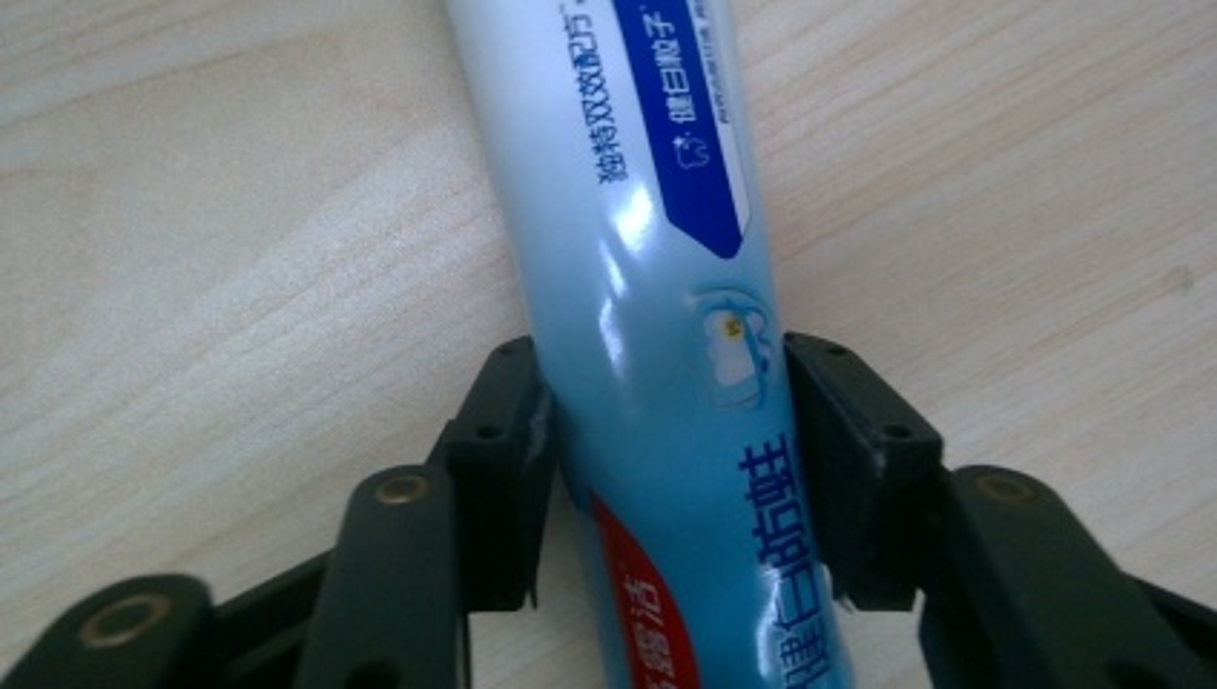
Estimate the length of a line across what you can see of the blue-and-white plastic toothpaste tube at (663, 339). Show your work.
Actual span ~ 3.1 cm
Opposite edges: (542, 362), (776, 319)
Apparent span = sqrt((776 - 542)**2 + (362 - 319)**2) = 238 px
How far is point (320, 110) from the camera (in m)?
0.104
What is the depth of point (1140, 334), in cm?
12.3
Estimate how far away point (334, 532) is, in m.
0.109
